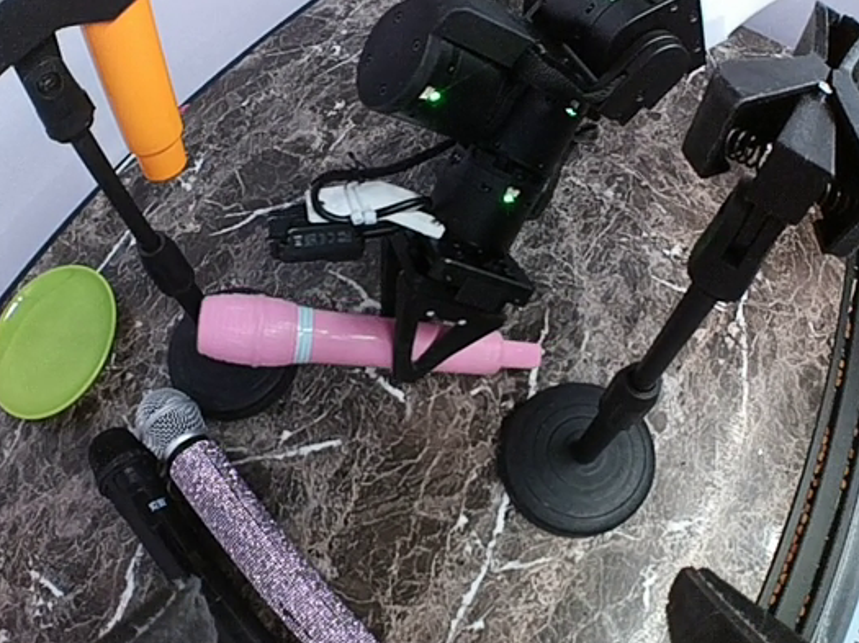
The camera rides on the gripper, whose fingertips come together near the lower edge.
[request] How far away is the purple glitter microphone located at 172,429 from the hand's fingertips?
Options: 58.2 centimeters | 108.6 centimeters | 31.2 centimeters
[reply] 31.2 centimeters
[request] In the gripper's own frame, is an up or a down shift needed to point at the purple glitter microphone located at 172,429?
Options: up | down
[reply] down
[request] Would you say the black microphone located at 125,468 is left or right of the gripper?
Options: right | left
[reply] left
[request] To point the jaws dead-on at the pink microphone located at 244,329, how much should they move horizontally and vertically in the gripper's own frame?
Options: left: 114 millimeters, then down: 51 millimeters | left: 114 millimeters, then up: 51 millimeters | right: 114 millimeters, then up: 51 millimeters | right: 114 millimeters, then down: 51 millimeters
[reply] left: 114 millimeters, then down: 51 millimeters
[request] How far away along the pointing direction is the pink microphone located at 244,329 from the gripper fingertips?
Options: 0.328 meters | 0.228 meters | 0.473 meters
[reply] 0.228 meters
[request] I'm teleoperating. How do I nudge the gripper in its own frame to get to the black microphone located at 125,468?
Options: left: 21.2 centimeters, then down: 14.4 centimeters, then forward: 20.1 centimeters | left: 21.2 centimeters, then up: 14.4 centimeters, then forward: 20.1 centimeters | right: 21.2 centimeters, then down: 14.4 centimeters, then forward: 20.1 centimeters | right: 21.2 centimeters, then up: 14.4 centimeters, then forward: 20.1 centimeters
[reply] left: 21.2 centimeters, then down: 14.4 centimeters, then forward: 20.1 centimeters
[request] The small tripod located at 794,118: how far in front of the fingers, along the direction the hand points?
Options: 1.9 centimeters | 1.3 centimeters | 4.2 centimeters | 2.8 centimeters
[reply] 4.2 centimeters
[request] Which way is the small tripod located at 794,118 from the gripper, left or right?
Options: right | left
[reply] right
